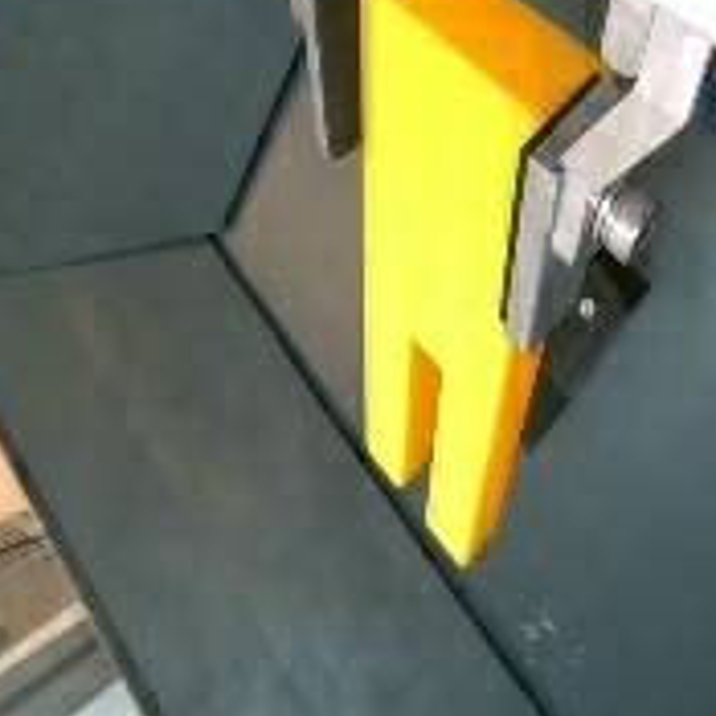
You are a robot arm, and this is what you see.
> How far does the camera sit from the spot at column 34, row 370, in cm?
Approx. 54.7 centimetres.
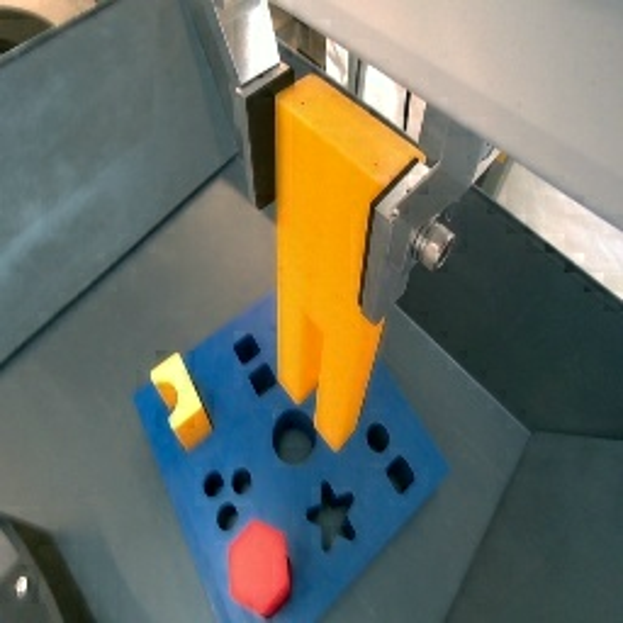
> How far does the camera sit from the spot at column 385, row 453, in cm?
Approx. 36.9 centimetres.
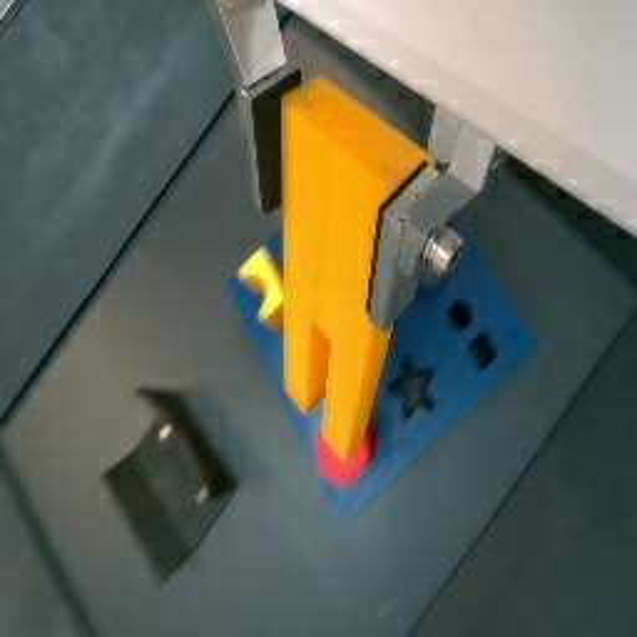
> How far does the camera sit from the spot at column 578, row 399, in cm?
Approx. 38.7 centimetres.
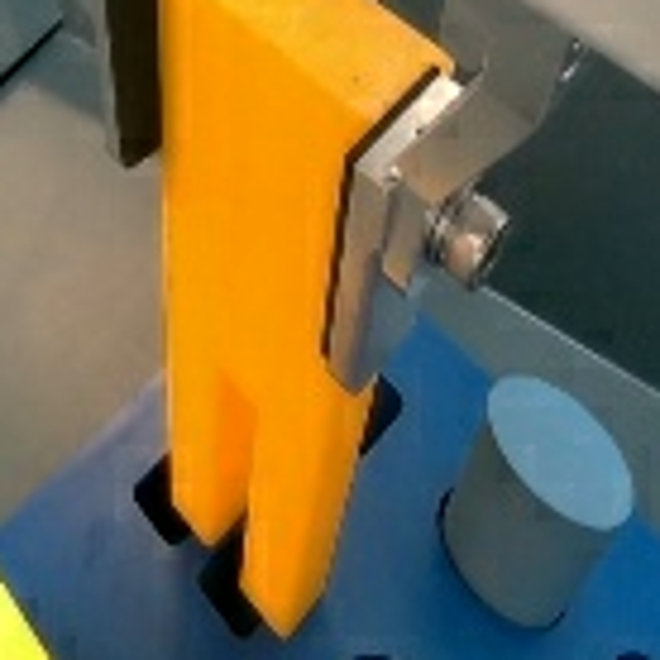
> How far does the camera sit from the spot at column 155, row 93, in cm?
Approx. 14.6 centimetres.
